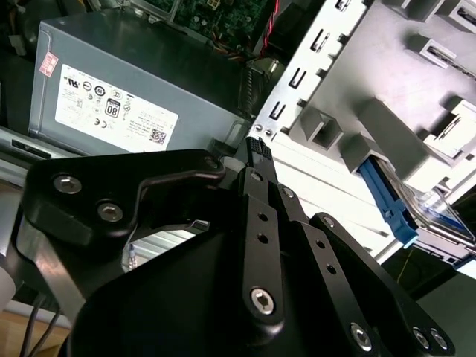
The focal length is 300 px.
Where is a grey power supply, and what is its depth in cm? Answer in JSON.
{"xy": [124, 83], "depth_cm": 18.7}
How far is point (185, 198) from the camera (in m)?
0.107
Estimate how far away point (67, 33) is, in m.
0.173
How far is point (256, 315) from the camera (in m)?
0.060
